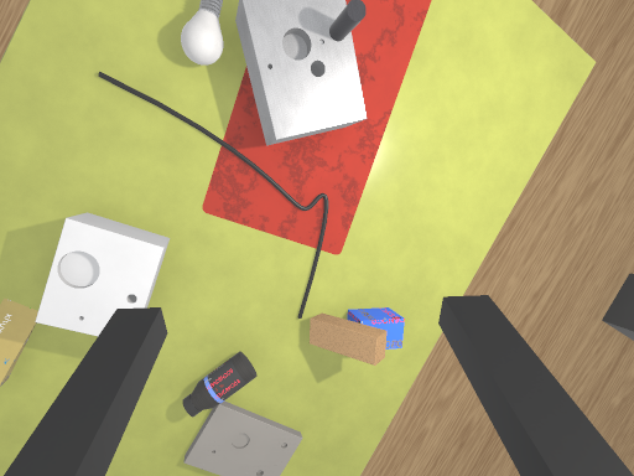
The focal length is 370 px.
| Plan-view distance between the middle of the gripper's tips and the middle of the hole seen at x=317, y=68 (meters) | 0.206 m |
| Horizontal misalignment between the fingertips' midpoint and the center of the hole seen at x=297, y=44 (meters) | 0.216 m |
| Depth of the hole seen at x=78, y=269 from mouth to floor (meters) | 0.009 m |
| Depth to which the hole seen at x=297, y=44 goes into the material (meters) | 0.019 m |
